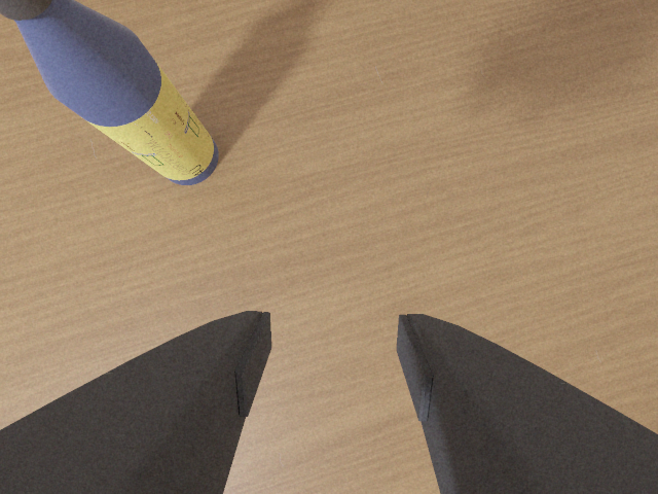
Input: What is the distance between the camera and the point at (642,419)?
Output: 29.0 centimeters
Input: Range to the bottle seen at (114,85)?
Output: 18.3 centimeters
Input: Looking at this photo, is the point at (628,284) or the point at (545,11) farther from where the picture was taken?
Output: The point at (545,11)
Input: Give me the range from the camera to the point at (382,430).
Output: 28.6 centimeters
Input: Give me the depth of the point at (450,137).
Output: 33.2 centimeters
Input: Checking: how far is the point at (275,281) from my camera right now?
Output: 30.6 centimeters
Input: Distance of the point at (55,68) from the lens?
Output: 16.8 centimeters
